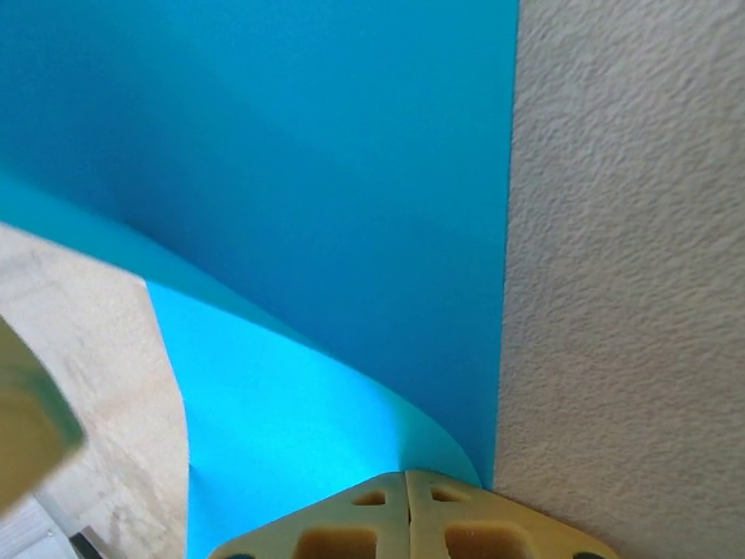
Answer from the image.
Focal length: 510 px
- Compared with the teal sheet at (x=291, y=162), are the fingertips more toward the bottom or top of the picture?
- The fingertips are nearer the bottom of the picture than the teal sheet at (x=291, y=162).
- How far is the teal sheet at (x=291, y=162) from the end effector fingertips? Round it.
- My estimate: 6cm.
